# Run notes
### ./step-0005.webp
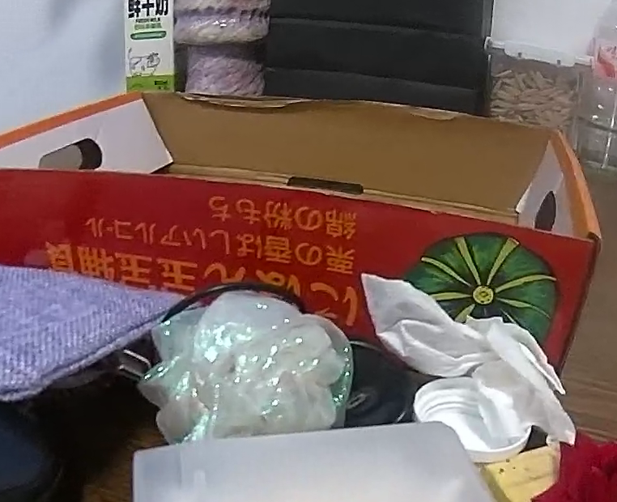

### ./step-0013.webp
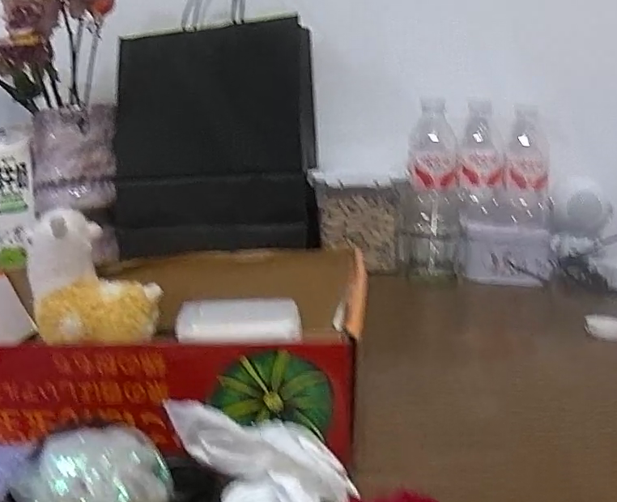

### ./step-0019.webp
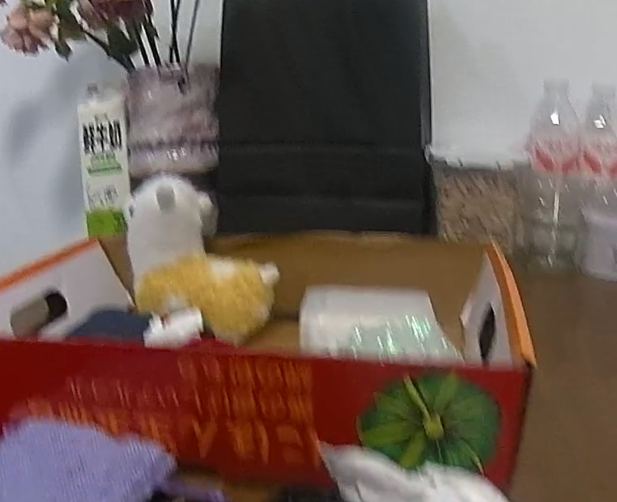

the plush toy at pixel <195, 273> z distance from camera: 431 millimetres
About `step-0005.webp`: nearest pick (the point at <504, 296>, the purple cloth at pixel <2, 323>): the purple cloth at pixel <2, 323>
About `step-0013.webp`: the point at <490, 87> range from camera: 790 millimetres
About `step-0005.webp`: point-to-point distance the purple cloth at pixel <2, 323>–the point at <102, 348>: 31 millimetres
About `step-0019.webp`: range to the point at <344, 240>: 460 millimetres
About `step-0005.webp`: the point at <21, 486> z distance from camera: 147 millimetres
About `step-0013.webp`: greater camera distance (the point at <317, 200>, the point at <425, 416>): the point at <317, 200>
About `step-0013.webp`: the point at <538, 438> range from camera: 311 millimetres
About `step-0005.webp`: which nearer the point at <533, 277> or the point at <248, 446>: the point at <248, 446>
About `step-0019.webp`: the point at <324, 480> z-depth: 253 millimetres
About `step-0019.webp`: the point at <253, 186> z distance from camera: 753 millimetres
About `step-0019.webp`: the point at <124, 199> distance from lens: 834 millimetres
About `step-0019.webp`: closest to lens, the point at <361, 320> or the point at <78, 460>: the point at <78, 460>
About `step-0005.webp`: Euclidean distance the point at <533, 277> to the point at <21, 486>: 187 millimetres
